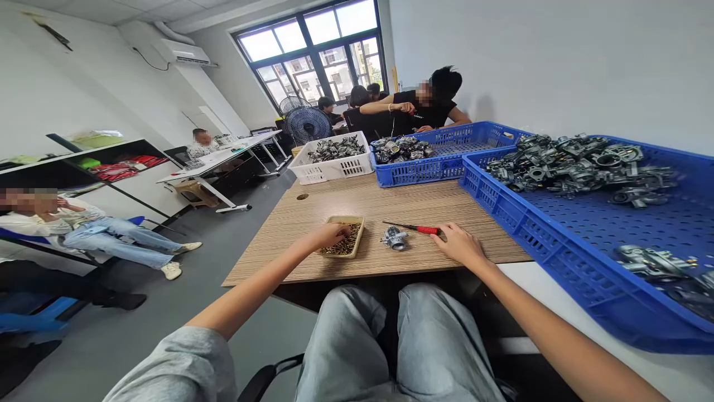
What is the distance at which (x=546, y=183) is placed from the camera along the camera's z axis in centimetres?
52.8

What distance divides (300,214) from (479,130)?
103.8 cm

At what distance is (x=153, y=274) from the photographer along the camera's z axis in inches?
66.47

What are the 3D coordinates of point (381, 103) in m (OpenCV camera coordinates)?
(0.142, -0.858, 1.191)

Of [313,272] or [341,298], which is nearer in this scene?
[313,272]

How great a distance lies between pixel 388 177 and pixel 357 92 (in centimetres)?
168.4

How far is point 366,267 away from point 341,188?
0.530 metres

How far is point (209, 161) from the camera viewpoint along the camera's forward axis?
2030mm

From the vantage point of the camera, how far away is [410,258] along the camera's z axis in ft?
1.445

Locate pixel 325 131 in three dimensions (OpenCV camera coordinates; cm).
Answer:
(-35.2, -89.0, 173.1)

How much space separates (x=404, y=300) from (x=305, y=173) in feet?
2.752

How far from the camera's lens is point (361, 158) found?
86.7cm

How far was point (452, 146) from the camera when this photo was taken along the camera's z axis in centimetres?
98.4

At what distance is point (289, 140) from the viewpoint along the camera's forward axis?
4.051 metres

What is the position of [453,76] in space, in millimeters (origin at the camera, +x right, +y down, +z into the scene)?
(510, -903, 971)

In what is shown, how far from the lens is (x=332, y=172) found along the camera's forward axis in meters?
0.899

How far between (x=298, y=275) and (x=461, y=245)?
405 millimetres

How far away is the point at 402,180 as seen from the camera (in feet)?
2.416

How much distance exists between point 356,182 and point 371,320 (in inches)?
27.98
